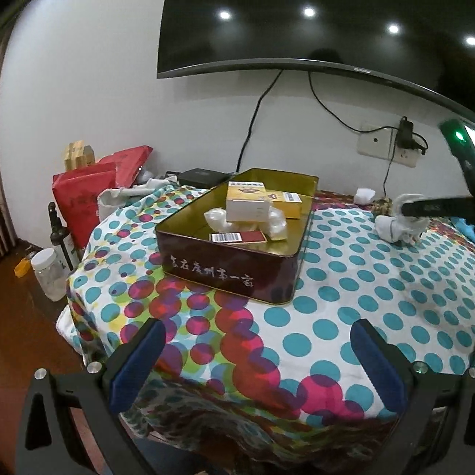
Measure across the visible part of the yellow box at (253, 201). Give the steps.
True size ≈ 5.2 cm
Edge pixels: (226, 201), (270, 201)
Size in pixels = 270 − 226 = 44 px
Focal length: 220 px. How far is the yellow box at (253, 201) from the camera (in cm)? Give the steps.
Depth = focal length × true size ÷ size in pixels = 220 × 5.2 ÷ 44 = 26.0 cm
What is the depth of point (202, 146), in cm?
57.6
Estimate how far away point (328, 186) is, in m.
0.558
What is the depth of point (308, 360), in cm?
16.2
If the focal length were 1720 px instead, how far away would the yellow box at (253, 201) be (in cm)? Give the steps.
Depth = focal length × true size ÷ size in pixels = 1720 × 5.2 ÷ 44 = 203.3 cm
